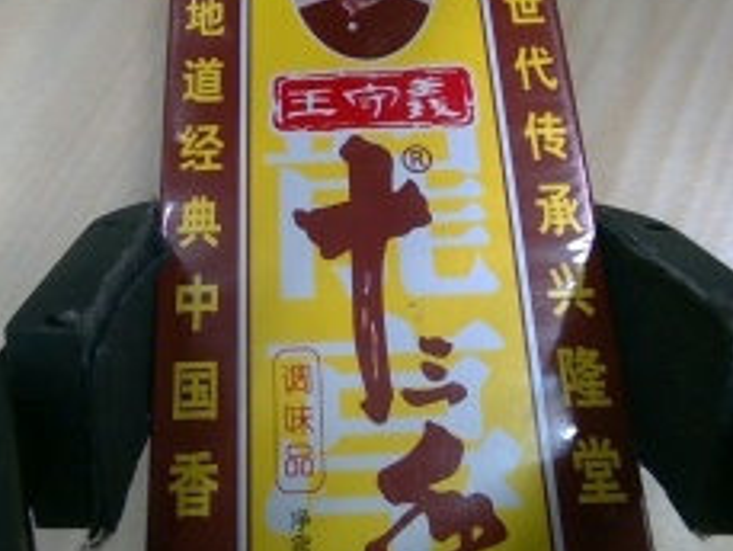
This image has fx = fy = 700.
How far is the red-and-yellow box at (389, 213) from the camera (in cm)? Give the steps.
Real span ~ 5.0 cm
Endpoints: (164, 213), (590, 213)
Apparent span = 590 - 164 = 426 px
Depth = focal length * real span / apparent span = 700 * 5.0 / 426 = 8.2 cm
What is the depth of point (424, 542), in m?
0.079
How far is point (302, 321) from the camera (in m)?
0.087
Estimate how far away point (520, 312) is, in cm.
8.5
